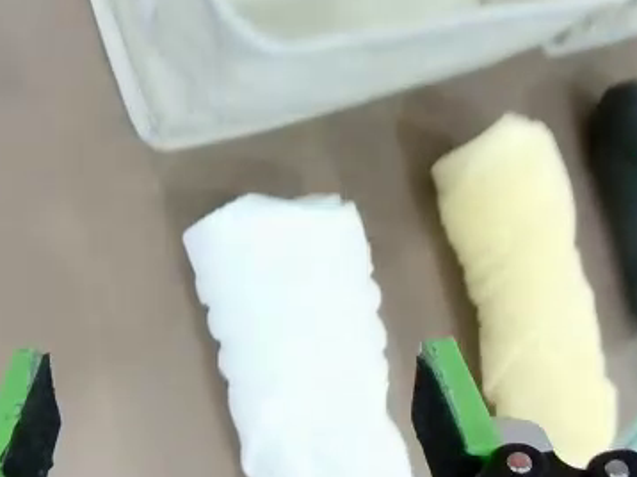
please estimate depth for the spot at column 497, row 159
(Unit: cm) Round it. 36 centimetres.
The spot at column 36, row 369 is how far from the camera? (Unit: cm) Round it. 13 centimetres.
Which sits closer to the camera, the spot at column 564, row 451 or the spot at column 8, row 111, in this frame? The spot at column 8, row 111.
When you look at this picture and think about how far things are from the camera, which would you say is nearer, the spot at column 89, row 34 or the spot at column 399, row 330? The spot at column 89, row 34.
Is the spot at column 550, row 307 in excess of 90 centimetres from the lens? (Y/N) N.
